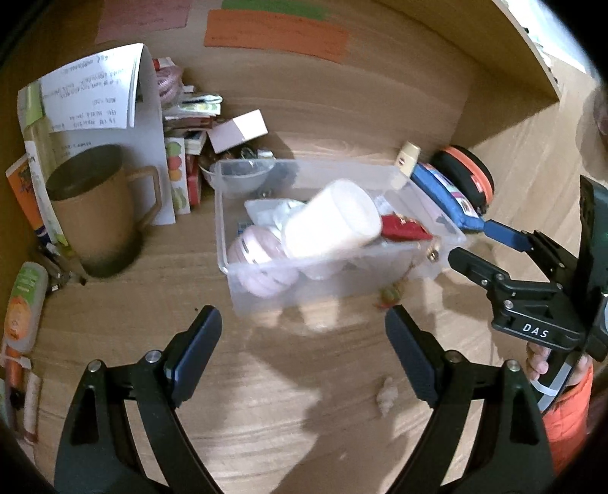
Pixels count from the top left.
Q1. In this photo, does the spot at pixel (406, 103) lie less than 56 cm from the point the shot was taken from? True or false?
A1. true

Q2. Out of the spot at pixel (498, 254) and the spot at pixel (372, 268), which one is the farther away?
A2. The spot at pixel (498, 254) sits farther back.

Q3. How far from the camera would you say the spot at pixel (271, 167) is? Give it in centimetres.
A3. 26.9 cm.

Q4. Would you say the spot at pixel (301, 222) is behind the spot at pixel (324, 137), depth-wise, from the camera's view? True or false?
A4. false

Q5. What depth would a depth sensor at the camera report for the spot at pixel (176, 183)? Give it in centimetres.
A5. 23.4 cm from the camera.

